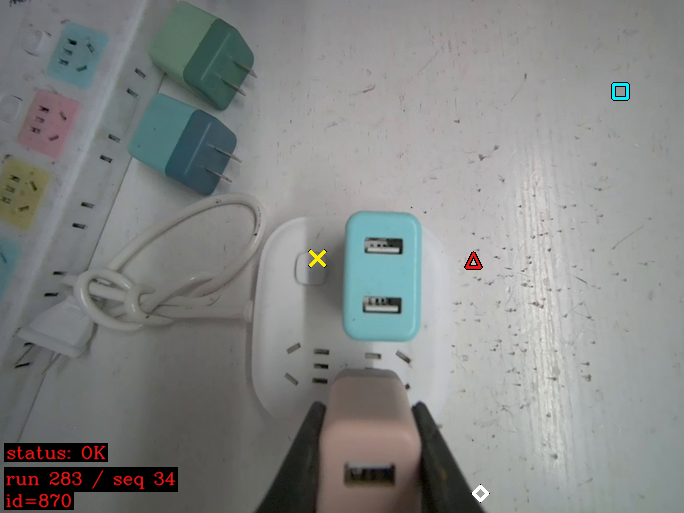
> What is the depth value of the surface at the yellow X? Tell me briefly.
It's 14.5 cm away.
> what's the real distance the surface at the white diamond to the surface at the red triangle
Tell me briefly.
That's roughly 11.6 cm.
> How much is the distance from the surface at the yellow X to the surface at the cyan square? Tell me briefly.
That's roughly 19.4 cm.
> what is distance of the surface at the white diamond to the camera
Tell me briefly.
15.0 cm from the camera.
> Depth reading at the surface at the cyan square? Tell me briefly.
Roughly 15.0 cm.
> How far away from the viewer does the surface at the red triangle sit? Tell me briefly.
About 15.9 cm.
